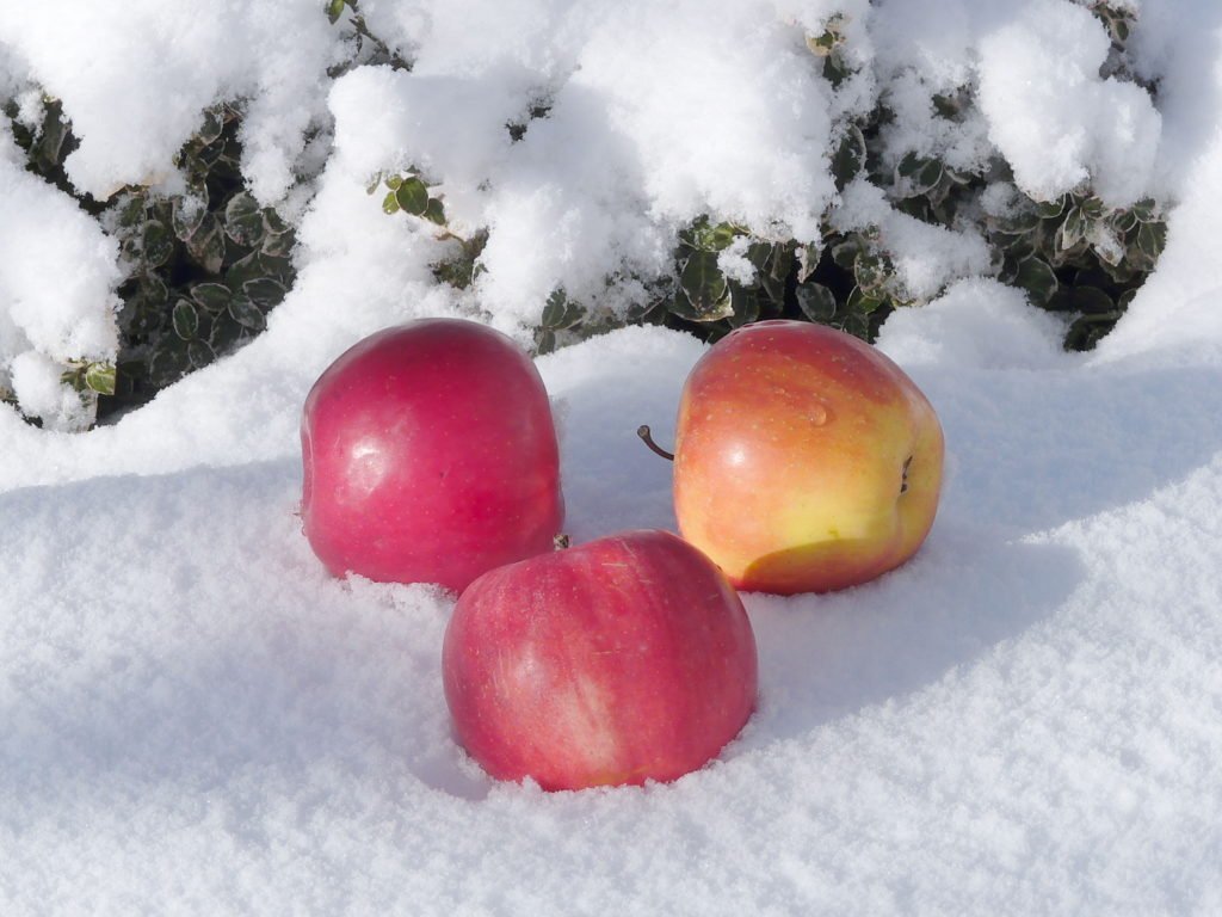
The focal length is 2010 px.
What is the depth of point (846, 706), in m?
0.53
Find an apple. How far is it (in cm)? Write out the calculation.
Position in the image: (599, 663)
Endpoints: (445, 688), (753, 641)
Size in pixels = sqrt((753 - 445)^2 + (688 - 641)^2) = 312 px
True size ≈ 7.8 cm
Depth = focal length * true size / size in pixels = 2010 * 7.8 / 312 = 50.2 cm
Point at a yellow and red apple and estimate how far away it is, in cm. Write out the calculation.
Position in the image: (804, 460)
Endpoints: (702, 357), (905, 560)
Size in pixels = sqrt((905 - 702)^2 + (560 - 357)^2) = 287 px
True size ≈ 7.8 cm
Depth = focal length * true size / size in pixels = 2010 * 7.8 / 287 = 54.6 cm
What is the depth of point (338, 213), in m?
0.71
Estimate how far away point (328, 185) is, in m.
0.71
